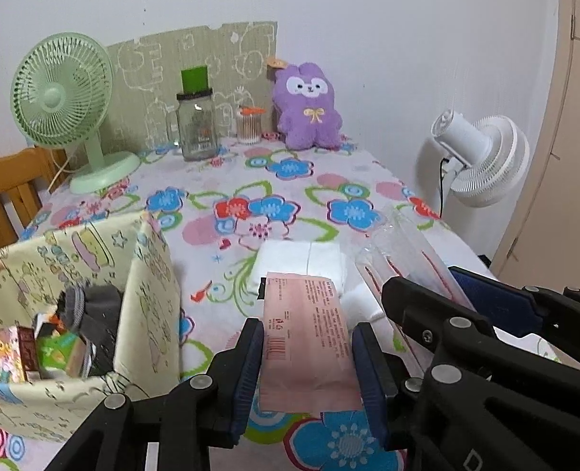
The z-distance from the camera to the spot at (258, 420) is 7.0 in.
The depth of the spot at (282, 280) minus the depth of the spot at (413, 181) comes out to -28.8 in.
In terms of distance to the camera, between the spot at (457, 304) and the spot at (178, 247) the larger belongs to the spot at (178, 247).
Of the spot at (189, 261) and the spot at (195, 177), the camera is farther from the spot at (195, 177).
